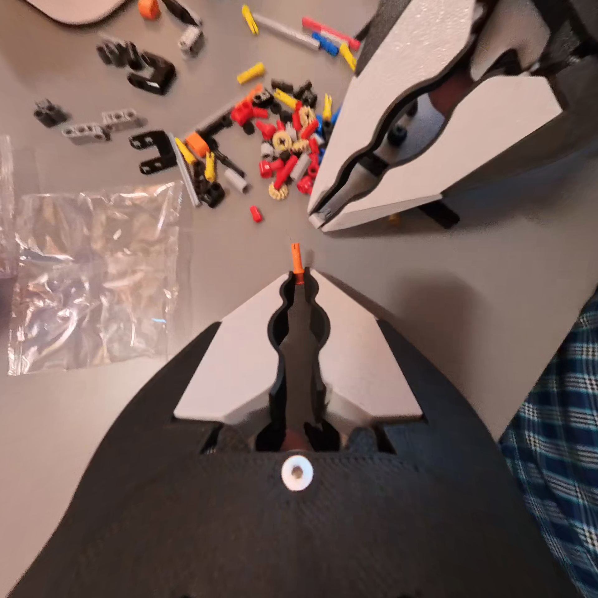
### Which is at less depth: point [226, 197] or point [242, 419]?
Point [242, 419].

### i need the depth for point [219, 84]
182 mm.

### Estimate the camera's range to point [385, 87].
101 mm.

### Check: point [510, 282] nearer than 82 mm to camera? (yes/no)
No.

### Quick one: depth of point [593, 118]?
81 mm.

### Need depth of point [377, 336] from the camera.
87 mm.

